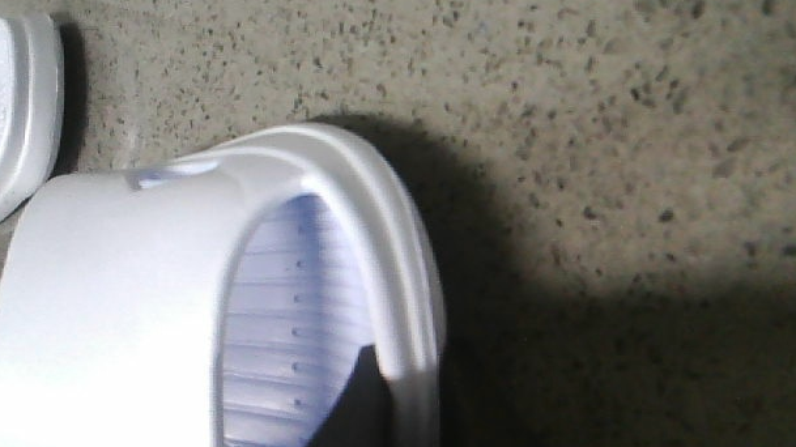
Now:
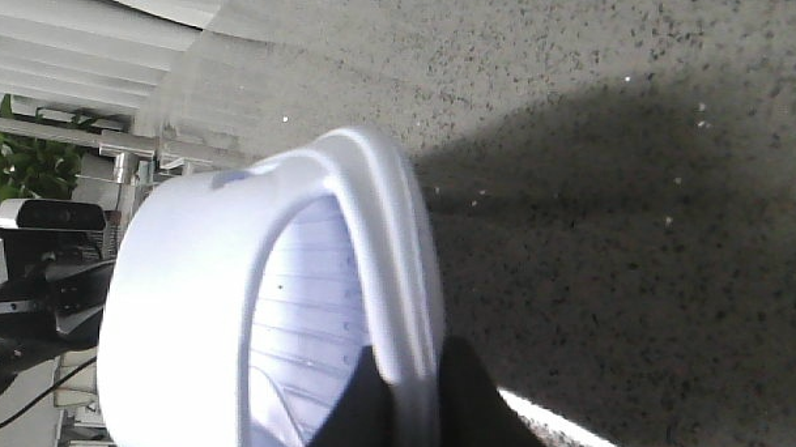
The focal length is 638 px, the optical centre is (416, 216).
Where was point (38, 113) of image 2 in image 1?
out of view
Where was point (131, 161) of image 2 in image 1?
out of view
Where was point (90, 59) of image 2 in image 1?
out of view
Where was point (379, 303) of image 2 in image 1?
moved
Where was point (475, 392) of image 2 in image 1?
on the gripper
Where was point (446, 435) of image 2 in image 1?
on the gripper
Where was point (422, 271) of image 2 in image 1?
moved
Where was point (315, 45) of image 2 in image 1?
out of view
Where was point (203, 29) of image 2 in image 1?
out of view
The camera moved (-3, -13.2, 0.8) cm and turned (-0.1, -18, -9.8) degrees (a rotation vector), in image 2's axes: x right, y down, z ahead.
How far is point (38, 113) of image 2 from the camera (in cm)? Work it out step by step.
Same point in image 1: out of view, so can't triangulate
Estimated depth ~ 164.6 cm
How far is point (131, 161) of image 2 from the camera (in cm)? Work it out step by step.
Same point in image 1: out of view, so can't triangulate
Estimated depth ~ 110.8 cm
